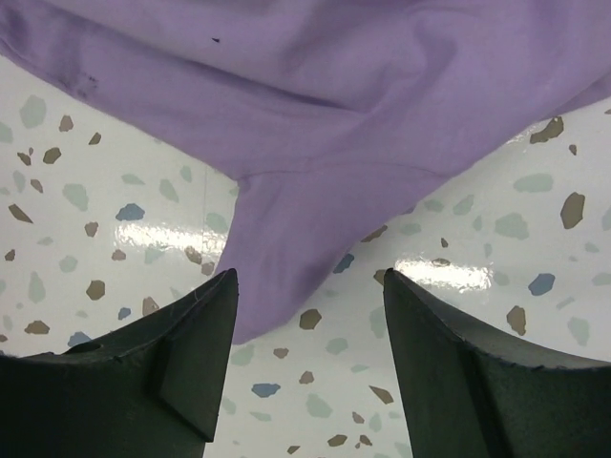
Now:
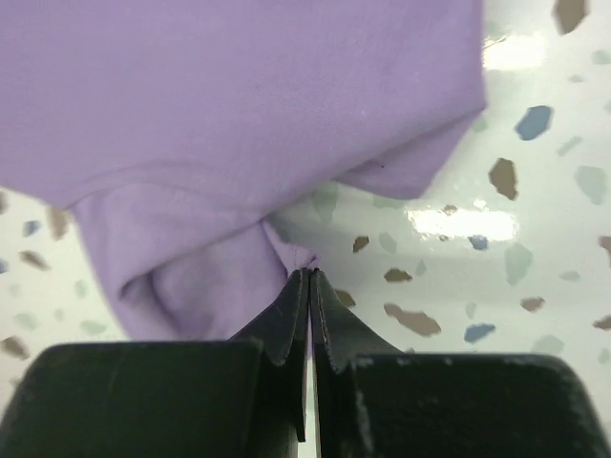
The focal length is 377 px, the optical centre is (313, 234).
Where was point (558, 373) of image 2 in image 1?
on the gripper
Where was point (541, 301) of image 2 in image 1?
hidden
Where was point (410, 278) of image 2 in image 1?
hidden
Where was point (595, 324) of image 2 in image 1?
hidden
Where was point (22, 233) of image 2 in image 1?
[114, 316]
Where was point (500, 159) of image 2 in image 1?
[516, 306]
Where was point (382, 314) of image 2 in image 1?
hidden
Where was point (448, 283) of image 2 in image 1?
hidden
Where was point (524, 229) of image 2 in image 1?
hidden
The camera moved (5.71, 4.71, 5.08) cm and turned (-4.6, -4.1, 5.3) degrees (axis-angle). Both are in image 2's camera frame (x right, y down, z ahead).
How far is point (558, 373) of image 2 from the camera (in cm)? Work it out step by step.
Same point in image 1: it moves with the camera, so can't triangulate
Depth: about 3.2 cm
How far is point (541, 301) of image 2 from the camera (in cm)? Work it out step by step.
Same point in image 1: hidden, so can't triangulate
Depth: about 18.1 cm
